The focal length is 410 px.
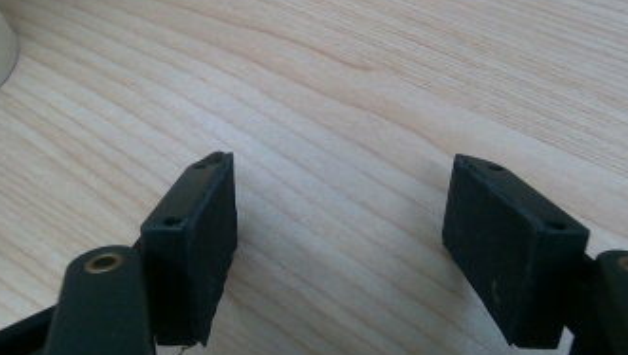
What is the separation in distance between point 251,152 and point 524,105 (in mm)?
87

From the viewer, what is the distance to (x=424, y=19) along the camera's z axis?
14.9 cm

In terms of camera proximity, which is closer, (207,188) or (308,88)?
(207,188)

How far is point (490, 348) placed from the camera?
0.10 meters

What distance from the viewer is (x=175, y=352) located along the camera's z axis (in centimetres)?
9.5

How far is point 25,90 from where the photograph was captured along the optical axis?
0.13m

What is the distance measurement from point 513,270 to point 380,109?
0.07m

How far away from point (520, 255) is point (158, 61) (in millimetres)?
123

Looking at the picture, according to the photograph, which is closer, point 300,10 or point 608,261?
point 608,261

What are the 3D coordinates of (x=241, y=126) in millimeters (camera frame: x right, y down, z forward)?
(-22, -16, 126)

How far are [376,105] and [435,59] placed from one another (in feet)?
0.10

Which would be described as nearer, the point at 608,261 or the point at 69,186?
the point at 608,261

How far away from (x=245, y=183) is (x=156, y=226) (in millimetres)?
53

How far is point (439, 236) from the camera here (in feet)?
0.36

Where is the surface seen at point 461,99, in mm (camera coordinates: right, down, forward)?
(47, -25, 132)

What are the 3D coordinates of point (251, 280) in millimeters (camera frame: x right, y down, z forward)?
(-16, 26, 103)

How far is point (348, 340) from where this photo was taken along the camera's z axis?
0.10m

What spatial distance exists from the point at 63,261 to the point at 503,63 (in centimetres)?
14.6

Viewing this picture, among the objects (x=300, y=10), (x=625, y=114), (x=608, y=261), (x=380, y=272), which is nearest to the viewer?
(x=608, y=261)

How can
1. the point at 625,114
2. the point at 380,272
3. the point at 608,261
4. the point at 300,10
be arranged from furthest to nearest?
1. the point at 300,10
2. the point at 625,114
3. the point at 380,272
4. the point at 608,261

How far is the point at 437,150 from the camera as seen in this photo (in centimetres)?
12.2

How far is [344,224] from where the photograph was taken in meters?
0.11

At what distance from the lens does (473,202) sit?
8.3cm
